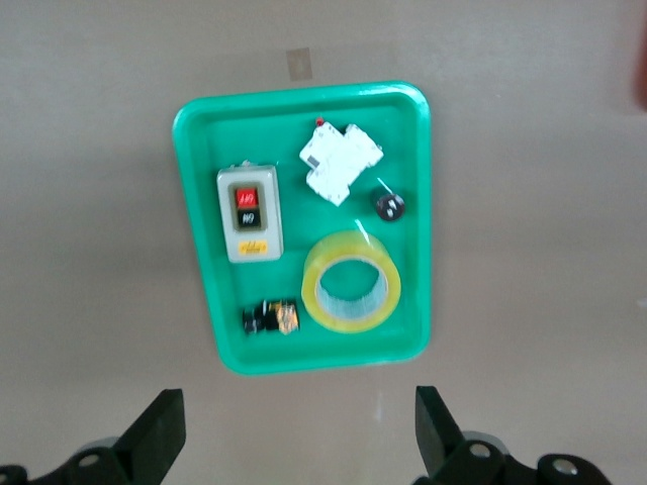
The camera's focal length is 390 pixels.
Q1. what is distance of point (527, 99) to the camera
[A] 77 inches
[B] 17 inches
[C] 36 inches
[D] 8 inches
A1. [B] 17 inches

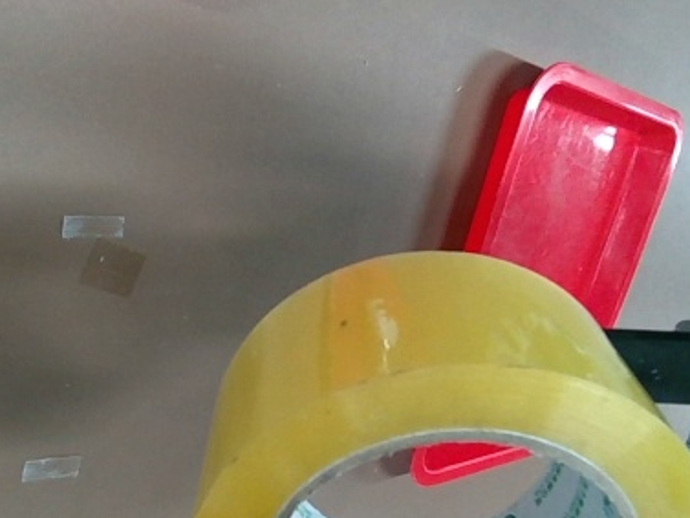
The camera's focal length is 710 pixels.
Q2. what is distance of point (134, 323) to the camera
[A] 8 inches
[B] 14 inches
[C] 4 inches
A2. [B] 14 inches

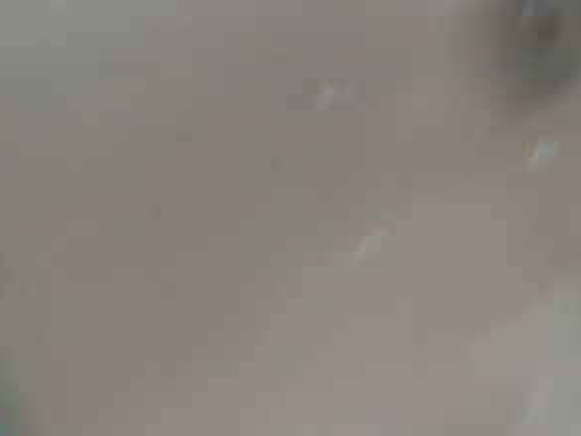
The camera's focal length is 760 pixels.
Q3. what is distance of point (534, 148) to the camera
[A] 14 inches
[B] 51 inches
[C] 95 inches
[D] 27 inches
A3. [D] 27 inches

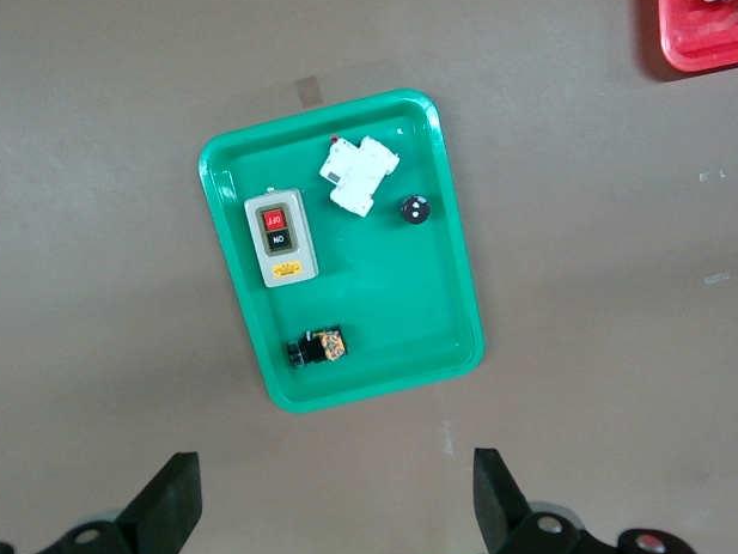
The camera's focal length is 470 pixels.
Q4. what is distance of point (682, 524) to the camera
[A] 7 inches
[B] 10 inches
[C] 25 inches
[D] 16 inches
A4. [C] 25 inches

